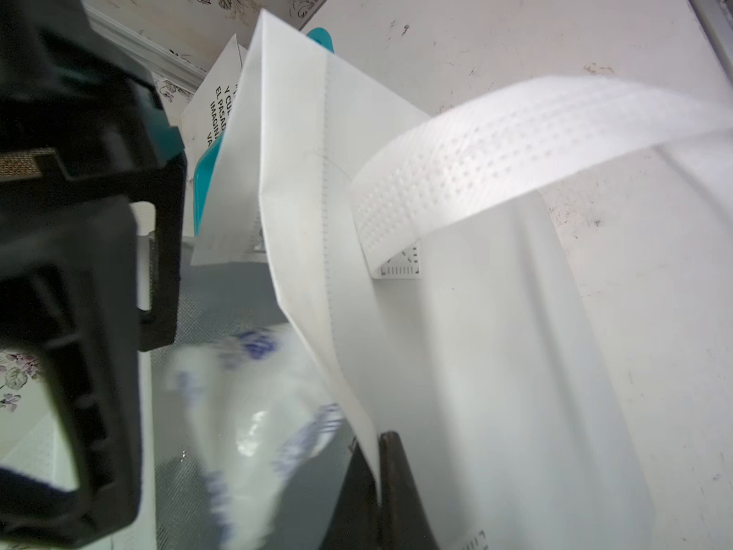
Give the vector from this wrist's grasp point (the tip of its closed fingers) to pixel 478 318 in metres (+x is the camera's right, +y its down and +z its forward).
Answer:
(0.051, -0.029, 0.054)

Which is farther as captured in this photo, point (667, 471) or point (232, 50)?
point (232, 50)

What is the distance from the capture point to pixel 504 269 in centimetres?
17.7

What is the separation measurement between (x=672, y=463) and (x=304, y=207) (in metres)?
0.324

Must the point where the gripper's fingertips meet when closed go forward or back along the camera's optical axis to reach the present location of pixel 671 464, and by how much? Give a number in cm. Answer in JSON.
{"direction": "forward", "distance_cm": 13.0}

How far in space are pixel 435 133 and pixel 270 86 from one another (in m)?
0.054

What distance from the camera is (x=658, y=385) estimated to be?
0.764ft

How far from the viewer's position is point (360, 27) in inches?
18.57

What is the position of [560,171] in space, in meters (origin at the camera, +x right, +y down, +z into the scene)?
(0.044, -0.022, 0.068)

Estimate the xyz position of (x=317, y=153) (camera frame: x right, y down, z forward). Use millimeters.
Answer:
(-16, -38, 102)

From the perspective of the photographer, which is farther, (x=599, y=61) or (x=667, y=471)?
(x=599, y=61)

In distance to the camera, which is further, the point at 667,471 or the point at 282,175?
the point at 667,471

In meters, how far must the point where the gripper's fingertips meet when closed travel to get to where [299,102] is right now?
0.105

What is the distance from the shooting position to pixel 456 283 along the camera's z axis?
14.3cm

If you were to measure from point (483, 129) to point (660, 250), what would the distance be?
10.61 inches

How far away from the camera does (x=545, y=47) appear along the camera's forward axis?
304 mm

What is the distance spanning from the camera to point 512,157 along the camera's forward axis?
0.070 metres

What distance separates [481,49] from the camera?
13.66 inches

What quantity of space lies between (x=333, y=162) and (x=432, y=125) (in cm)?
4.0

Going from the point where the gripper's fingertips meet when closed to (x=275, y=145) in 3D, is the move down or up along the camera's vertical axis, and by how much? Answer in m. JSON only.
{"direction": "up", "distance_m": 0.085}

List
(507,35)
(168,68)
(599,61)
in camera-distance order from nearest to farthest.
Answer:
1. (599,61)
2. (507,35)
3. (168,68)

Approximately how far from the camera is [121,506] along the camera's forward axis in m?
0.074

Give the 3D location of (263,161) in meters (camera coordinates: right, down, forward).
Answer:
(-0.029, -0.030, 0.089)

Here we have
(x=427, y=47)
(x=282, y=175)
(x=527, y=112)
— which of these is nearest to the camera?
(x=527, y=112)

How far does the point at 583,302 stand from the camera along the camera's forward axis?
10.53 inches

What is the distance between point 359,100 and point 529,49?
30.6 cm

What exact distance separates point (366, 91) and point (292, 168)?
0.052 metres
